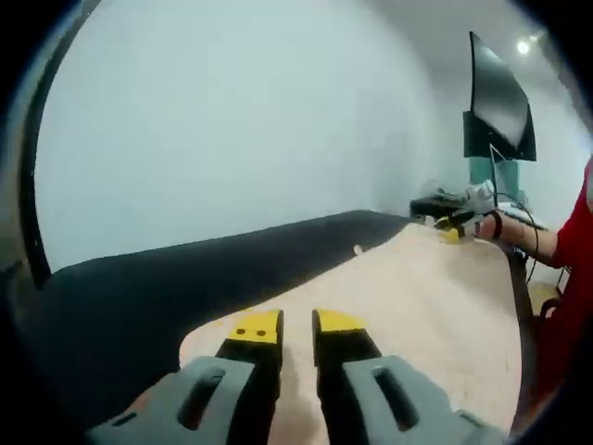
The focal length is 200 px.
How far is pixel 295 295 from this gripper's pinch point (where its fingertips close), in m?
0.134

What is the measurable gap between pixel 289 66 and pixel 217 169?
0.422m

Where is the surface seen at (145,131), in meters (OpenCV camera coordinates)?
(-0.366, -0.216, 0.311)

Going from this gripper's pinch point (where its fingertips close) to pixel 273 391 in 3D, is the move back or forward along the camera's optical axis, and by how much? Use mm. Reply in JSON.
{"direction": "back", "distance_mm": 75}

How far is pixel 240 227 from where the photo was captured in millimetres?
540

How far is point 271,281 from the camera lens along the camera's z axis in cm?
28.9

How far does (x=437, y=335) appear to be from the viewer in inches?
5.88

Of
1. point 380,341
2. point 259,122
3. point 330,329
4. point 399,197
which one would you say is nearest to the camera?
point 330,329

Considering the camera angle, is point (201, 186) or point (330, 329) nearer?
point (330, 329)

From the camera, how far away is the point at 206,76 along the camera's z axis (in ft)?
1.182

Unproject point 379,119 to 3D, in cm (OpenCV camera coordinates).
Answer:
(40.2, -53.7, 84.9)

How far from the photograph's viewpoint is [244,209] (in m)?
0.536

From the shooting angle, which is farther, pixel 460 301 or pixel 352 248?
pixel 352 248

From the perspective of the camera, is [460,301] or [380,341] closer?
[380,341]

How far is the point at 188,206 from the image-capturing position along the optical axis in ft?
1.424

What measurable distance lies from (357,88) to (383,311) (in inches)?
35.21

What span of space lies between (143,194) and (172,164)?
0.338 ft

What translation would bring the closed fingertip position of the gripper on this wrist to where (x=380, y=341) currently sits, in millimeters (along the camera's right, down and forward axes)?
(82, 68, 36)

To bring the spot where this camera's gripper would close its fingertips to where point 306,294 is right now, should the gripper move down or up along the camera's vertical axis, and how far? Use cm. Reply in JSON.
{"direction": "down", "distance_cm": 4.4}

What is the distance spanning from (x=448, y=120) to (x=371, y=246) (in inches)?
91.19

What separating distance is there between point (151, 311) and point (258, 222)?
417 mm

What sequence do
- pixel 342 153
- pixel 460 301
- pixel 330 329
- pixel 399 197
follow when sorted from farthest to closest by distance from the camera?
pixel 399 197, pixel 342 153, pixel 460 301, pixel 330 329

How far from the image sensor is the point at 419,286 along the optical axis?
0.811 ft

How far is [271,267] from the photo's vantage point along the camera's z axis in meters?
0.335

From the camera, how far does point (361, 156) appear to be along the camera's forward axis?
0.814 meters

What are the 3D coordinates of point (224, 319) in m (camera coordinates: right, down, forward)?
(-0.088, 0.110, 0.194)

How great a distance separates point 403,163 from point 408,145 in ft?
0.518
